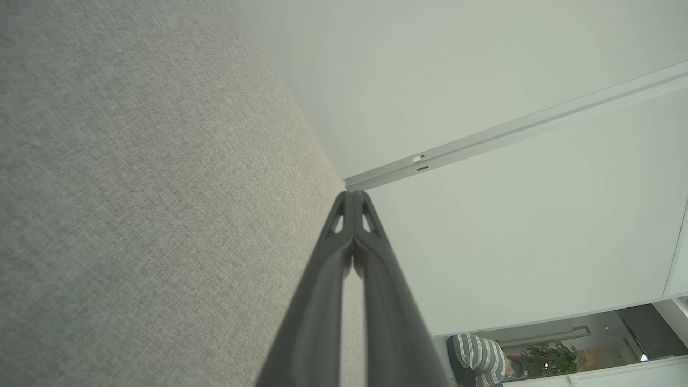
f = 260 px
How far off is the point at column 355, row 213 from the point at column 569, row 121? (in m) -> 0.807
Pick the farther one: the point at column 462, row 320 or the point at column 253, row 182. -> point at column 462, row 320
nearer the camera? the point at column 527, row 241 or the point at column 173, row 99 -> point at column 173, row 99
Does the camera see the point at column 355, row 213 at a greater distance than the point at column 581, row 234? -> no
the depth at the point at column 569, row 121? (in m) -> 0.640
